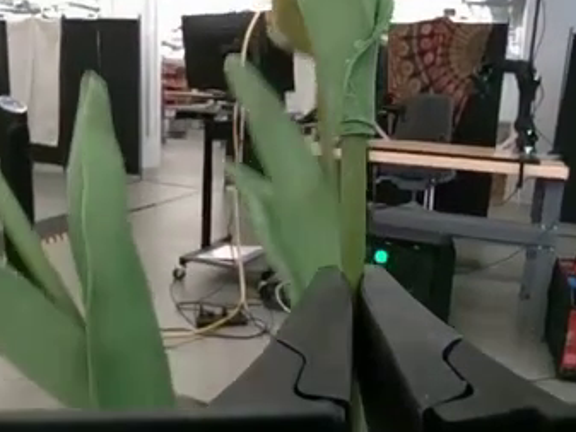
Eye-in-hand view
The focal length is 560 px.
- If I'm looking through this camera, how far away is the surface at x=554, y=35?
- 5.11 metres
- From this vantage point, how far off is the thin green tulip stem at x=352, y=222?
- 0.10 metres
- is the camera less than 8 metres away from the surface at x=434, y=105
Reply YES or NO.
- YES
